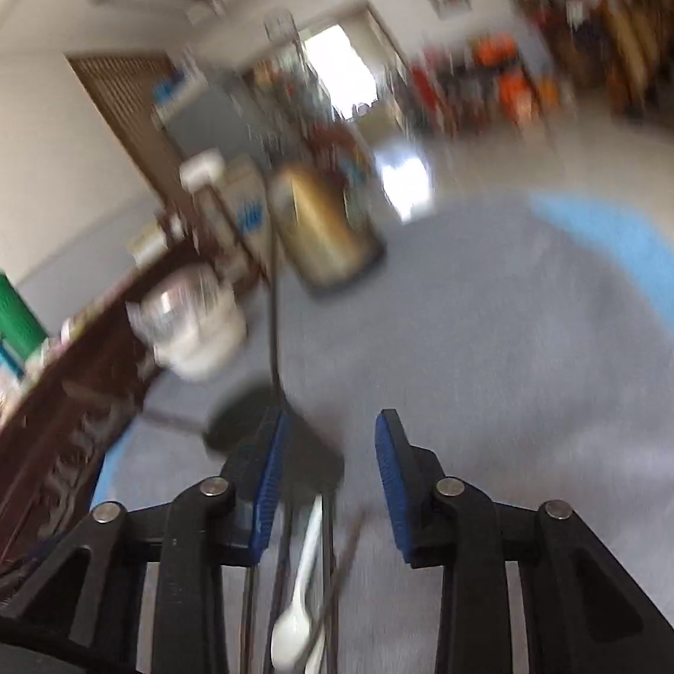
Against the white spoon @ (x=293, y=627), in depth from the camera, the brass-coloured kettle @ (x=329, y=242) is farther.
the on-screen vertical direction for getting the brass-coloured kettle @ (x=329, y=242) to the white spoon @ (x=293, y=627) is down
